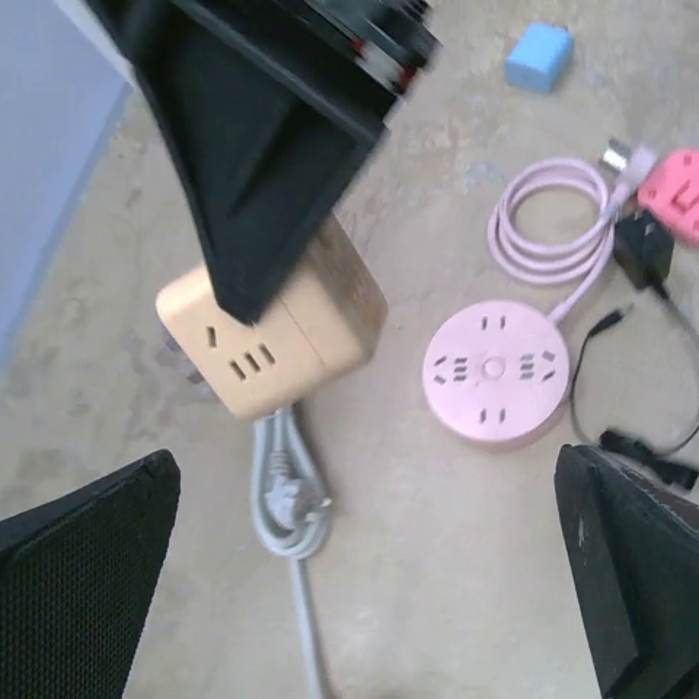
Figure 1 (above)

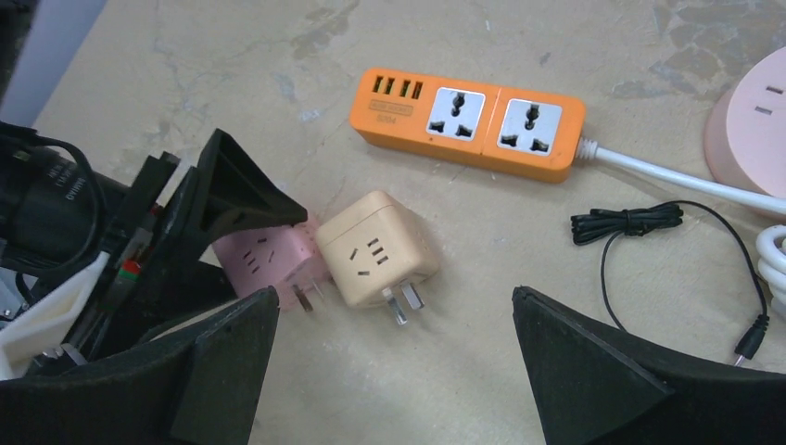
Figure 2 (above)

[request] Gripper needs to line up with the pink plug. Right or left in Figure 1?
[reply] right
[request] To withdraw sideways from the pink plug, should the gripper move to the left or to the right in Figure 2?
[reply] right
